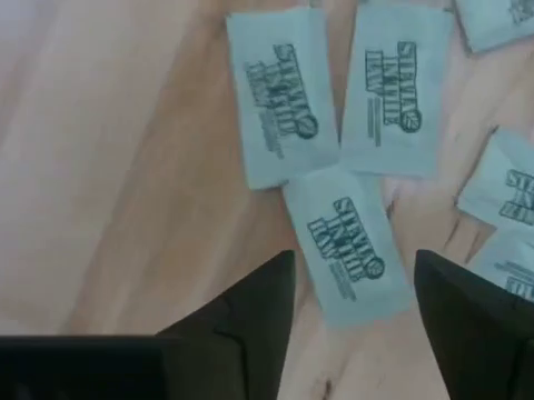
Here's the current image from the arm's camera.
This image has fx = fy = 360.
Input: Tallying items from right to left across the image, does the pale green packet seen at x=277, y=39 get tallied before the light green packet seen at x=403, y=31?
(a) yes (b) no
Output: b
Input: Reading the image from its right edge, does the pale green packet seen at x=277, y=39 come later than the light green packet seen at x=403, y=31?
(a) yes (b) no
Output: a
